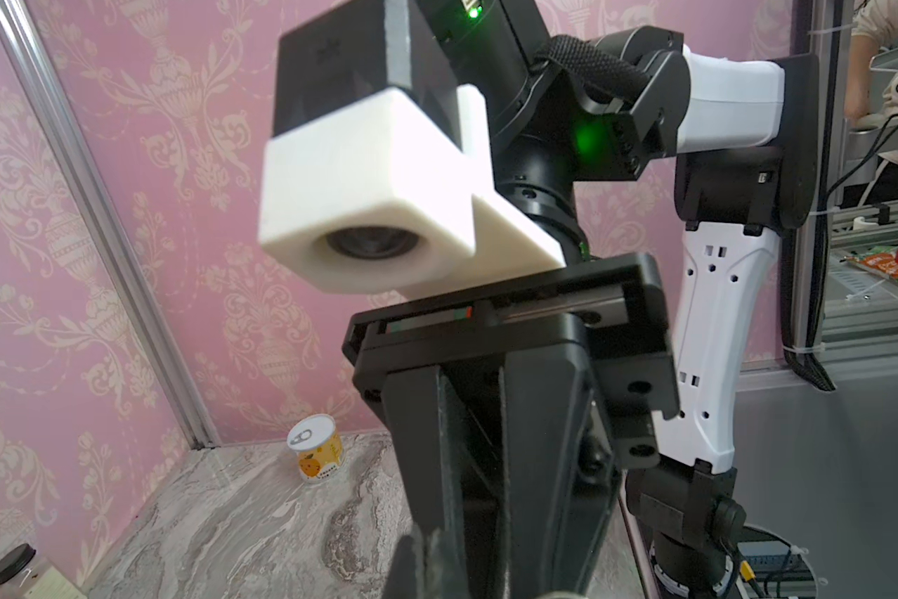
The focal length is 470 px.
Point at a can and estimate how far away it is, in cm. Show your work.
Location: (313, 439)
Opposite edges: (304, 418), (329, 474)
Apparent size = √((329 − 304)² + (474 − 418)²) = 61 px
Actual size ≈ 8.8 cm
Depth = focal length × actual size / apparent size = 470 × 8.8 / 61 = 67.8 cm
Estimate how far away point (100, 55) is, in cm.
67.6
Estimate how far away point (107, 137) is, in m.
0.72
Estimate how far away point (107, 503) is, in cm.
72.2
